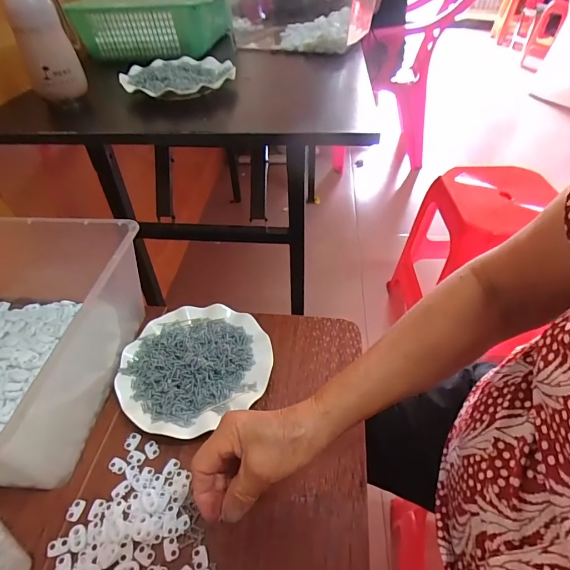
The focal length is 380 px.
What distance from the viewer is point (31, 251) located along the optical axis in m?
0.542

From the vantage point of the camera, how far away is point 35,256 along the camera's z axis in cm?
54.9

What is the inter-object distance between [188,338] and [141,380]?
75mm

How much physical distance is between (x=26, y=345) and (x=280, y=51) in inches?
28.98

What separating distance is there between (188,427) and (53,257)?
0.322 metres

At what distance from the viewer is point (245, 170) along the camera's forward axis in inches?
73.29

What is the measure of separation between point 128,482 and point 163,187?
59.1 centimetres

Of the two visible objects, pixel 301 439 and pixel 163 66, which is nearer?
pixel 301 439

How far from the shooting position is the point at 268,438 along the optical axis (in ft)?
0.985

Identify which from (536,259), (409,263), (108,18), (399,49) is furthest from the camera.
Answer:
(399,49)

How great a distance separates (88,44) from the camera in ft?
2.586

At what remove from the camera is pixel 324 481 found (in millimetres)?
388

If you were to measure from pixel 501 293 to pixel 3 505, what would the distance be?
19.71 inches

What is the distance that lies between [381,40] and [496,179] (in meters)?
0.858

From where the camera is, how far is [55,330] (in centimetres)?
51.2

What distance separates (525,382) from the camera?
287 mm

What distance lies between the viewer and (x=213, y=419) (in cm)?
41.9

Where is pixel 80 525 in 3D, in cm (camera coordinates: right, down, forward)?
(-19.5, 22.9, 36.5)

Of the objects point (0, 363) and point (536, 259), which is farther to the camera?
point (0, 363)

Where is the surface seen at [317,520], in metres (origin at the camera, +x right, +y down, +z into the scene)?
(0.031, 0.226, 0.367)

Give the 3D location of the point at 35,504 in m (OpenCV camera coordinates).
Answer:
(-0.247, 0.218, 0.379)

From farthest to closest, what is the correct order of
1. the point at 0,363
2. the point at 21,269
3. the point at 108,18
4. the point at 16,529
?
1. the point at 108,18
2. the point at 21,269
3. the point at 0,363
4. the point at 16,529

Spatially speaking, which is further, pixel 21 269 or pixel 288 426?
pixel 21 269
